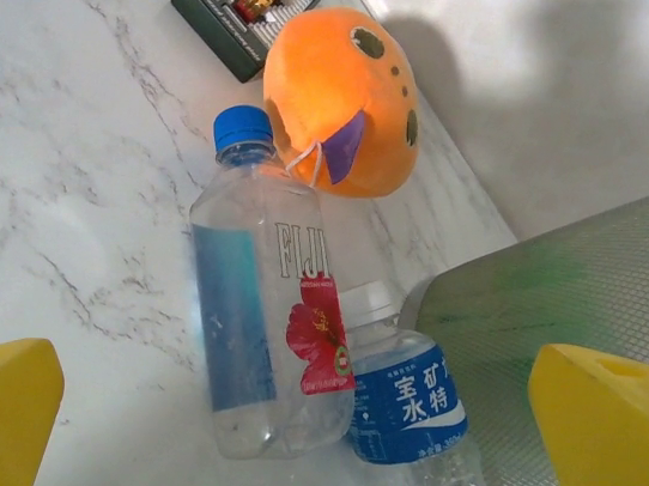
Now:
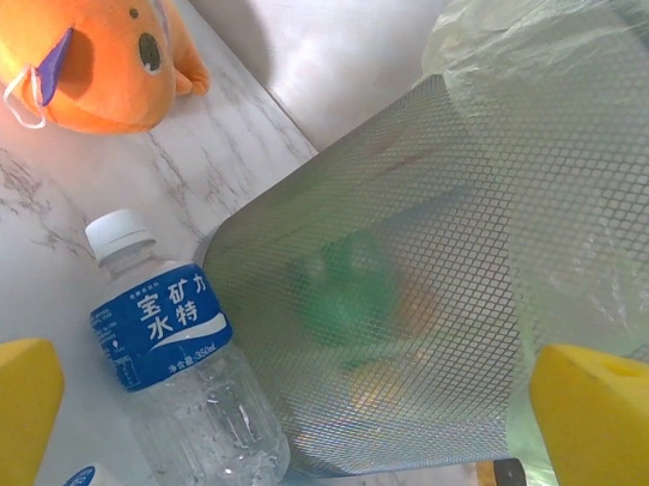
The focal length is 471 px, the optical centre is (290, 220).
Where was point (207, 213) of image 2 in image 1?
[409, 270]
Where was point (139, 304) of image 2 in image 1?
[396, 384]
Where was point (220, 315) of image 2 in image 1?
[459, 402]
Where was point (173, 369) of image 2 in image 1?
[422, 453]
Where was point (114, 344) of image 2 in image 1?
[364, 416]
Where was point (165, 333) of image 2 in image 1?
[419, 417]
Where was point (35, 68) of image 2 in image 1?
[321, 144]
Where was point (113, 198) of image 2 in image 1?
[340, 254]
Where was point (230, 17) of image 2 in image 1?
[428, 64]
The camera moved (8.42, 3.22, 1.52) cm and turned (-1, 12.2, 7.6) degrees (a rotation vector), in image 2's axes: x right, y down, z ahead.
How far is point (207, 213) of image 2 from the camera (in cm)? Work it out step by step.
Same point in image 1: (409, 270)
Lens distortion: small
Corrected for the turn = (409, 270) rotated by (1, -12.2, -7.6) degrees = (311, 251)
Disparity in x = 311 - 207 = 104 px
Pixels from centre = 311 - 290 = 21 px
Depth = (focal length * move right - pixels from centre * move ahead) / disparity = (471 * 8.42 - 21 * 1.52) / 104 = (3965.82 - 31.92) / 104 = 3933.9 / 104 = 37.8 cm
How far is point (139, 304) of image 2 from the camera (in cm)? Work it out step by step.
Same point in image 1: (396, 384)
Lens distortion: small
Corrected for the turn = (396, 384) rotated by (1, -12.2, -7.6) degrees = (313, 362)
Disparity in x = 313 - 139 = 174 px
Pixels from centre = 313 - 290 = 23 px
Depth = (focal length * move right - pixels from centre * move ahead) / disparity = (471 * 8.42 - 23 * 1.52) / 174 = (3965.82 - 34.96) / 174 = 3930.86 / 174 = 22.6 cm
